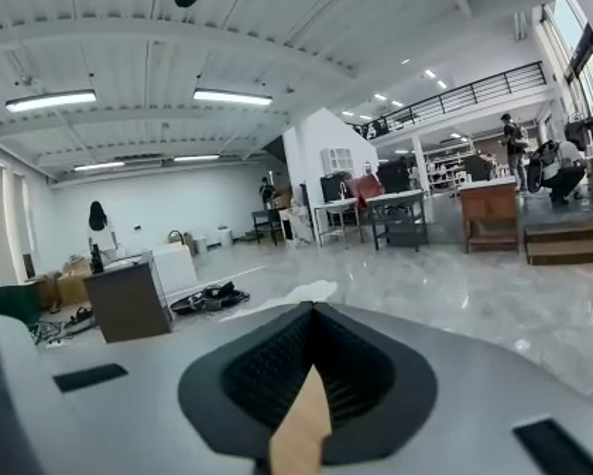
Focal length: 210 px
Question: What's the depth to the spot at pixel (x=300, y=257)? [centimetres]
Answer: 373.1 centimetres.

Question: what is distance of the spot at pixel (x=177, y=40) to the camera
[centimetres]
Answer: 142.3 centimetres.

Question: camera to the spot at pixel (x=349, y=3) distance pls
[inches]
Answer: 55.1 inches.

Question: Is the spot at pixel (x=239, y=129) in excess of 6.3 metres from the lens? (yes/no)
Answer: No.

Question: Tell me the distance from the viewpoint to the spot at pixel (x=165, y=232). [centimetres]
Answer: 508.2 centimetres.

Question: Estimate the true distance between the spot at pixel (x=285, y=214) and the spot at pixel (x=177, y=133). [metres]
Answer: 3.071 metres.

